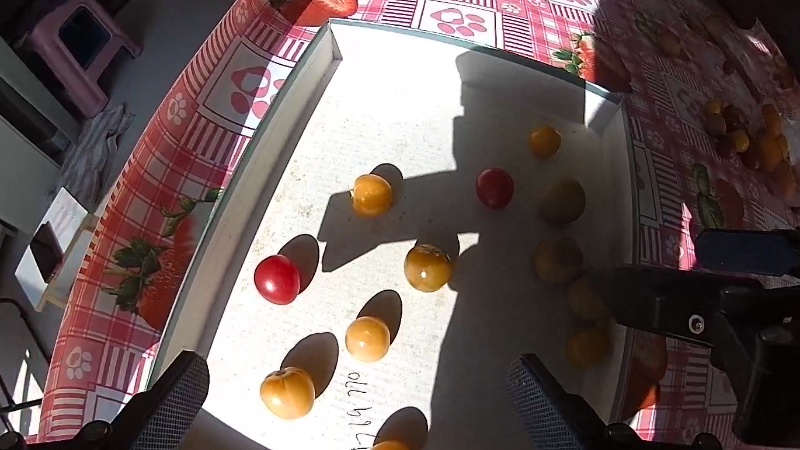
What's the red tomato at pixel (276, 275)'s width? 2.3 centimeters.
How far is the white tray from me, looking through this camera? 20.9 centimeters.
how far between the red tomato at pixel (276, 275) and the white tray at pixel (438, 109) 14.1 centimeters.
